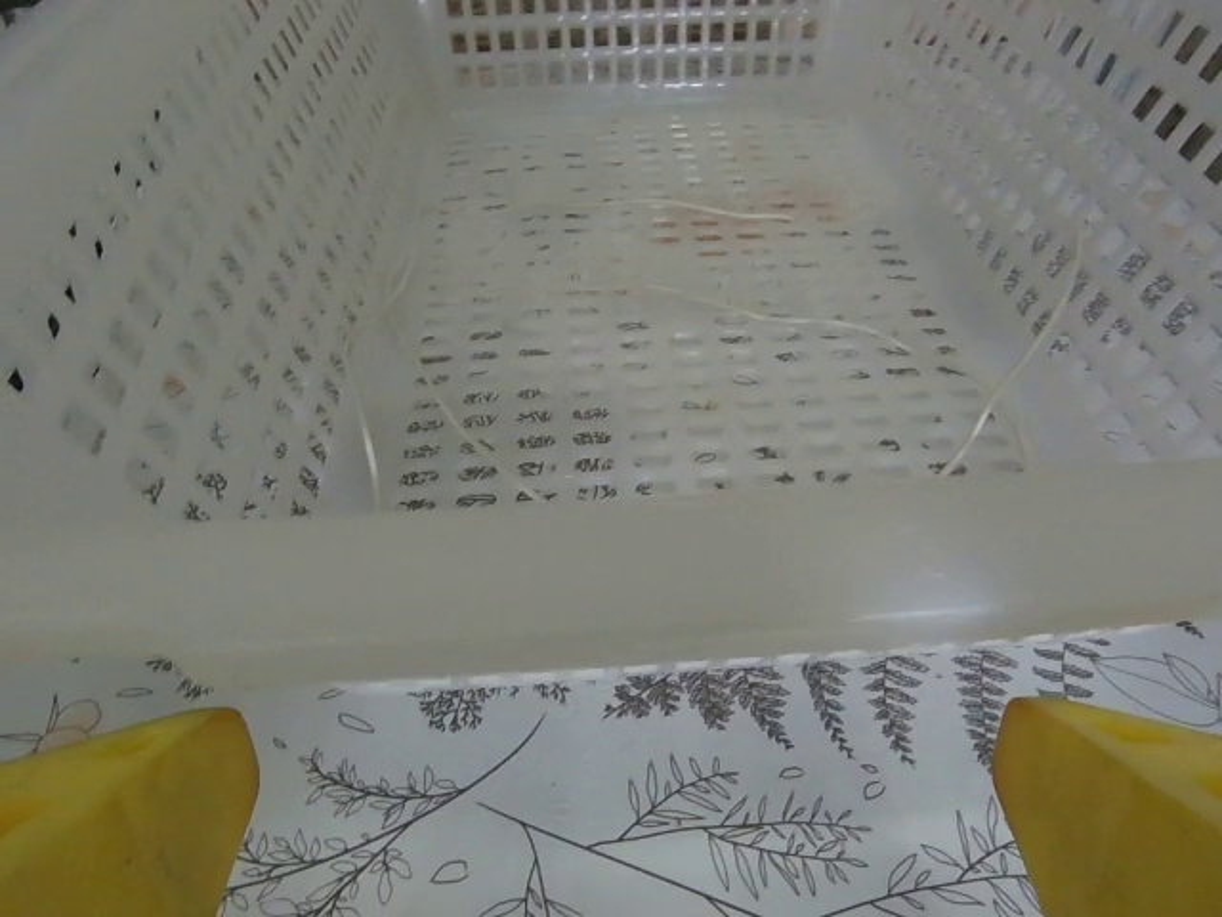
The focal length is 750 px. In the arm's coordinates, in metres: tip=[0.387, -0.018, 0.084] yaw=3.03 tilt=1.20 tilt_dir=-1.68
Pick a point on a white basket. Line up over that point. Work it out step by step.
White basket: at (231, 176)
Spot straight below the gripper: (626, 742)
Offset right in the picture: about -0.090 m
Offset up in the picture: about 0.131 m
Picture right, in the arm's axes = (cos(yaw), sin(yaw)) = (cos(3.03), sin(3.03)) = (-0.994, 0.111)
Picture up, in the arm's axes = (-sin(yaw), cos(yaw)) = (-0.111, -0.994)
Move = offset right * picture right + offset up * picture up = -0.090 * (-0.994, 0.111) + 0.131 * (-0.111, -0.994) = (0.075, -0.140) m
Goal = tip + move = (0.387, -0.018) + (0.075, -0.140) = (0.462, -0.158) m
Distance to move = sqrt(0.075^2 + (-0.140)^2) = 0.159 m
Lined up before moving (within 0.02 m)? 0.159 >= 0.02, so no
